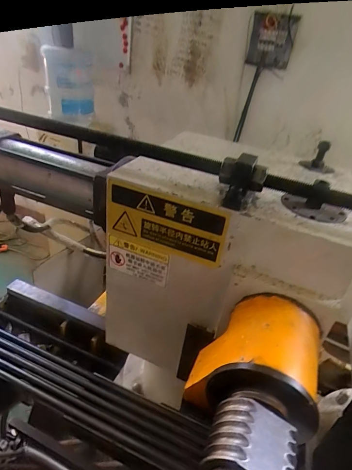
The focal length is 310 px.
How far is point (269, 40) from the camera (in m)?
1.304
